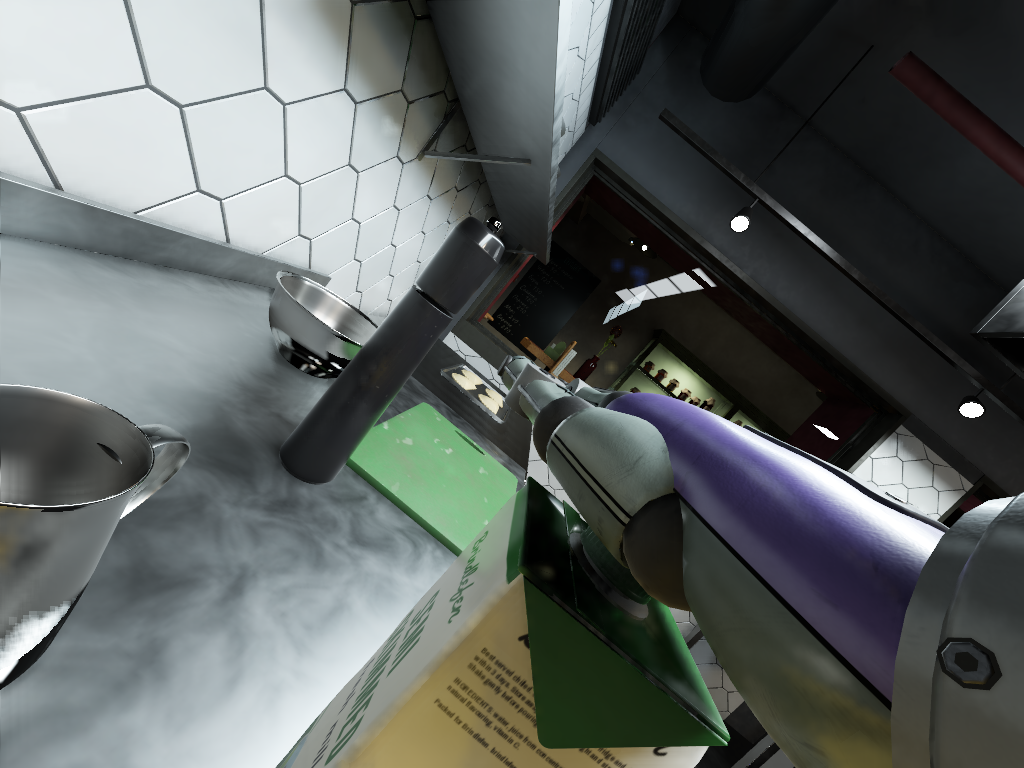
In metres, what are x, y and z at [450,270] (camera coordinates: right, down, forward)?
(-0.058, -0.107, 0.384)

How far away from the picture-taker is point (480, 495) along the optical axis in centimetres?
66.3

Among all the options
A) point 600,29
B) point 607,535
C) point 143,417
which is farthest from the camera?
point 600,29

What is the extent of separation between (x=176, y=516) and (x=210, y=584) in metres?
0.061

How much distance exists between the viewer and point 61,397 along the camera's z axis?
18.5 cm

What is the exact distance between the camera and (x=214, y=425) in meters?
0.397

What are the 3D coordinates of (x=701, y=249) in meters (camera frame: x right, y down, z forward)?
(0.962, -0.683, 2.061)

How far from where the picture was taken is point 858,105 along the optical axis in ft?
5.601

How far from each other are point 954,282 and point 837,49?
125.1cm

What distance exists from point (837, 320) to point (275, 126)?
7.968 feet

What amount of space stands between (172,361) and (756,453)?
543mm

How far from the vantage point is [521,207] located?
54.62 inches

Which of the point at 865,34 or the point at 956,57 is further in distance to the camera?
the point at 865,34

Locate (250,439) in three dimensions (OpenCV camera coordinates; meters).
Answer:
(-0.268, 0.057, 0.416)

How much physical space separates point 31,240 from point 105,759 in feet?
1.740

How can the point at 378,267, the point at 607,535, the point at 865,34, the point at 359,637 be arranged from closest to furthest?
the point at 607,535
the point at 359,637
the point at 378,267
the point at 865,34

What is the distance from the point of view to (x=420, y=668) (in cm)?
10.5

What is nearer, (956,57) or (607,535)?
(607,535)

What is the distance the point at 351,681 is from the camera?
0.169m

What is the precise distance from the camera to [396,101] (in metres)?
0.777

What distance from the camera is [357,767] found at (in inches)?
4.13

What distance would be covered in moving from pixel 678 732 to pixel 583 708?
0.023 meters
